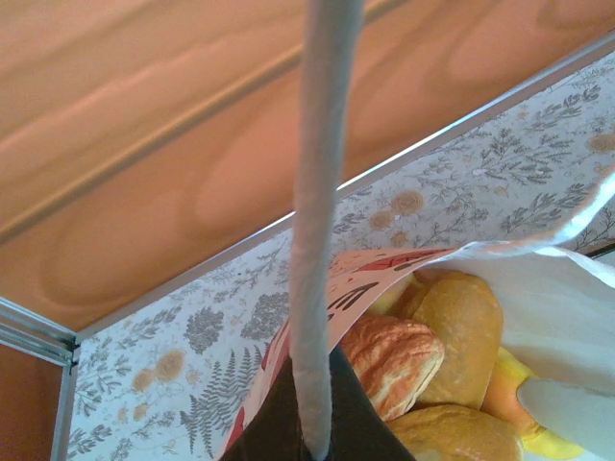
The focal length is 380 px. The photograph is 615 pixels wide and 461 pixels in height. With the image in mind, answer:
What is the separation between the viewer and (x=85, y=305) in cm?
56.7

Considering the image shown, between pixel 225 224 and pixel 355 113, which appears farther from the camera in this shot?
pixel 225 224

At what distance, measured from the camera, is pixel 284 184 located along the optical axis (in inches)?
21.02

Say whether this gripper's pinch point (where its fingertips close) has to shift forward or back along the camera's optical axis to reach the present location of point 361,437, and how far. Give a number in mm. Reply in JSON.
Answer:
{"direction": "back", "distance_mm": 42}

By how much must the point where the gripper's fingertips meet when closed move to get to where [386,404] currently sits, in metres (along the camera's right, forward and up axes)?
(0.039, 0.095, -0.057)

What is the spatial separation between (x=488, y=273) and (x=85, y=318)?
0.593m

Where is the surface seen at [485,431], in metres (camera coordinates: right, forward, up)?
(0.093, 0.193, -0.105)

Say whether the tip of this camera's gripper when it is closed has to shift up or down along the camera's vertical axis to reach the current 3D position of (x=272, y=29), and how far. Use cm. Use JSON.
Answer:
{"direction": "up", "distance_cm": 24.6}

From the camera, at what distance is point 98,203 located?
0.465 metres

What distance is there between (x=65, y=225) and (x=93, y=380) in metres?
0.209

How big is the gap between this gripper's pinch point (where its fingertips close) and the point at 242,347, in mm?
366

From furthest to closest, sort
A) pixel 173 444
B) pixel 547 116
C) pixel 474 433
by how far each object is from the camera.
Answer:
pixel 547 116 → pixel 173 444 → pixel 474 433

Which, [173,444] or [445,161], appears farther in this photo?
[445,161]

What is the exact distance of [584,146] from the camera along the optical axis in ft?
1.378

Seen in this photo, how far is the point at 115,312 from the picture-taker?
22.46 inches

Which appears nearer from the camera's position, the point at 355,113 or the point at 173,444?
the point at 173,444

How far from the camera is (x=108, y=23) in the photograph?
1.143ft

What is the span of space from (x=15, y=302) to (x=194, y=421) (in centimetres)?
32.8

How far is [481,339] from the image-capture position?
0.213 metres

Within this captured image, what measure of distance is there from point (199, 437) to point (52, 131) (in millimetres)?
359

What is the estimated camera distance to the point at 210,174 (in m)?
0.488

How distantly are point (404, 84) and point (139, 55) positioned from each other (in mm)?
315

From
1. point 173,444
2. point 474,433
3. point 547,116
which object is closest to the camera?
point 474,433

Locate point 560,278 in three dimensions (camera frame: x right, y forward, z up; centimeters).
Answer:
(13.4, 19.7, -2.6)

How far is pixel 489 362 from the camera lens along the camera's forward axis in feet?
0.697

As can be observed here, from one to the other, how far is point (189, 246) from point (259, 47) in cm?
29.5

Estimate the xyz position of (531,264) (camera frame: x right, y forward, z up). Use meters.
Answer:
(0.121, 0.202, -0.019)
